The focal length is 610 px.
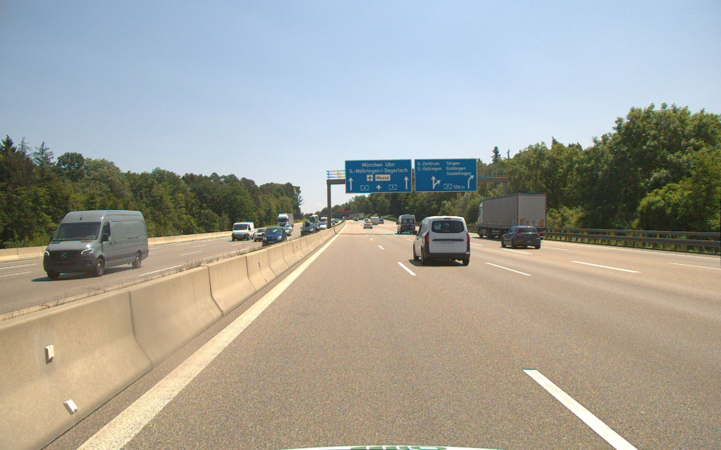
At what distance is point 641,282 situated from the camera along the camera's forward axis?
15.7m

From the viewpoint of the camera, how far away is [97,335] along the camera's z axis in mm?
5416

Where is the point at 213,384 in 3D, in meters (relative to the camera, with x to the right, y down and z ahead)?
(-1.44, 1.47, 5.70)

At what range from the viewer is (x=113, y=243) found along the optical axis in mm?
25354

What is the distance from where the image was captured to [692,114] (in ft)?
195

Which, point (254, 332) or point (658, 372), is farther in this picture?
point (254, 332)

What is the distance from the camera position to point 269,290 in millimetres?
13654

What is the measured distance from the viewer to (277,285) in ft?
48.2

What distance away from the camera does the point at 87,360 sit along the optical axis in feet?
16.6

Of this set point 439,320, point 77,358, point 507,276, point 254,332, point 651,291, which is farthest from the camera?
point 507,276

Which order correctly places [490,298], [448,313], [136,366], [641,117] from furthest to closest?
[641,117] → [490,298] → [448,313] → [136,366]

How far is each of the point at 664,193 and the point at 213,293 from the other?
149 ft

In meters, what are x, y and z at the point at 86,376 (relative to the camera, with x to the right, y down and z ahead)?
(-2.31, 1.22, 5.00)

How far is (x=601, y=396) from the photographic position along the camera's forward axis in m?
5.44

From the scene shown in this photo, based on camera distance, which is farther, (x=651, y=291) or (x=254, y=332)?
(x=651, y=291)

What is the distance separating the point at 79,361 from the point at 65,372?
0.29 meters

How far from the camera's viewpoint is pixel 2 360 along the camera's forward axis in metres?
3.93

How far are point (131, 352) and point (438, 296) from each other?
26.0 feet

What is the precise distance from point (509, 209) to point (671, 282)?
3919 centimetres

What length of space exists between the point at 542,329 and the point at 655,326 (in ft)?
5.68

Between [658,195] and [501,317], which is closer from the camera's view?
[501,317]

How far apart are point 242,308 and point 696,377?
7224mm

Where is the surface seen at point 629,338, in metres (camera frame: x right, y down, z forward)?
(3.54, 1.51, 8.16)
